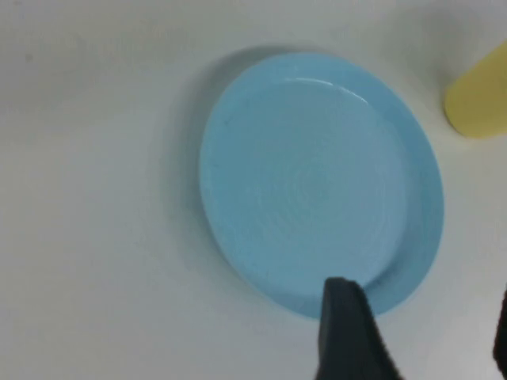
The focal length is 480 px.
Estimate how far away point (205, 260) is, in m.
0.298
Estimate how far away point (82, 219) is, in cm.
28.1
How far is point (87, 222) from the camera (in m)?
0.281
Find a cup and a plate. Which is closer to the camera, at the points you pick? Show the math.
Cup: at (479, 98), depth: about 37.3 cm
Plate: at (317, 175), depth: about 33.8 cm
Comparison: 33.8 < 37.3
Closer: plate
